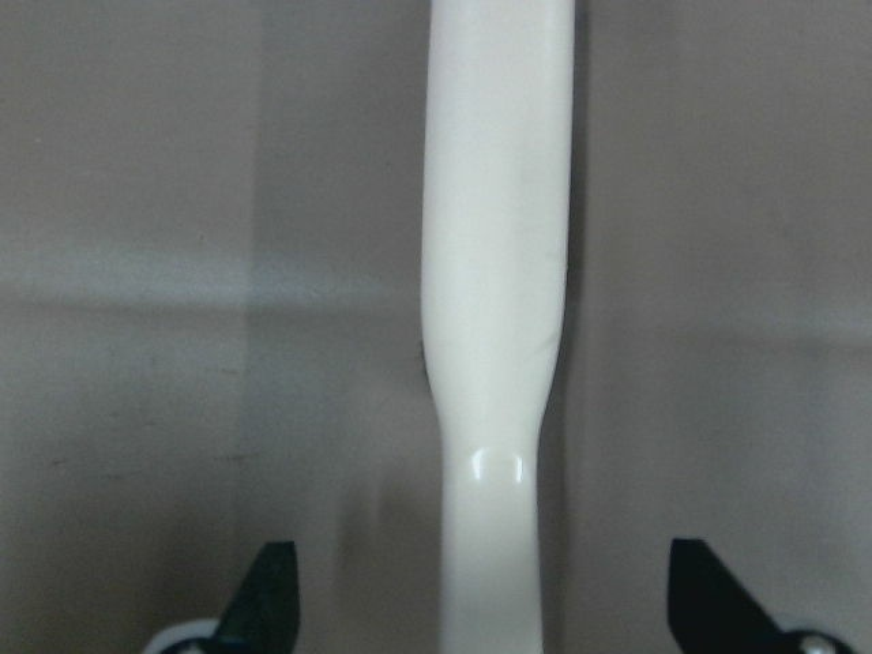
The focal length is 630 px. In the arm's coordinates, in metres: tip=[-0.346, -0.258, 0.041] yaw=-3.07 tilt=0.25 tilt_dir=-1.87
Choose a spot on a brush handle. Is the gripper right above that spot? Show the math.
Brush handle: at (500, 53)
Where the gripper would land: (488, 556)
Error right in the picture: about 0.004 m
Error up in the picture: about 0.128 m
Picture right, in the arm's axes = (cos(yaw), sin(yaw)) = (cos(-3.07), sin(-3.07)) = (-0.997, -0.072)
Picture up, in the arm's axes = (-sin(yaw), cos(yaw)) = (0.072, -0.997)
Move = error right * picture right + error up * picture up = 0.004 * (-0.997, -0.072) + 0.128 * (0.072, -0.997) = (0.005, -0.128) m
New position = tip + move = (-0.346, -0.258) + (0.005, -0.128) = (-0.341, -0.386) m
Distance to move = sqrt(0.005^2 + (-0.128)^2) = 0.128 m
Lined up (within 0.02 m)? 0.128 >= 0.02, so no
